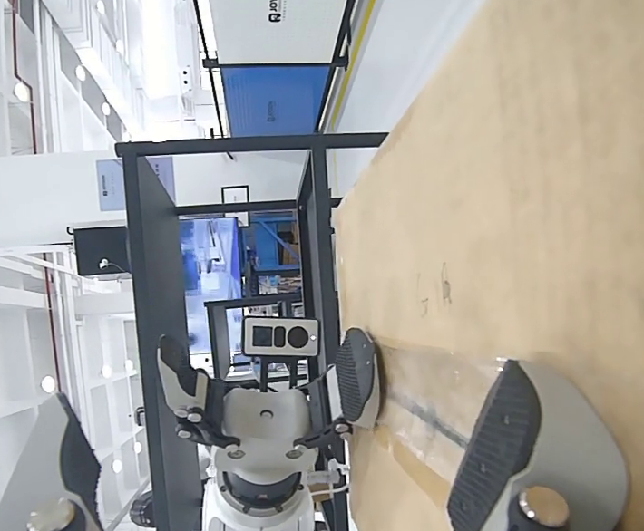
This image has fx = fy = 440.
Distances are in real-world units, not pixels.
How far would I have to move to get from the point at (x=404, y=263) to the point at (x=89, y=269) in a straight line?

I'd say 145.5in.

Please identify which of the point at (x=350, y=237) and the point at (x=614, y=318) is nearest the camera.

The point at (x=614, y=318), I think.

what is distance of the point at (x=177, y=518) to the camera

I'd say 28.5in.

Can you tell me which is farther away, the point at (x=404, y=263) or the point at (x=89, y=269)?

That's the point at (x=89, y=269).

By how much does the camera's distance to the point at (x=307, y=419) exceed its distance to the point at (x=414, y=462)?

Around 3.5in deeper.

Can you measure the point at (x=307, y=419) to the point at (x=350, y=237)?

They're about 4.7in apart.

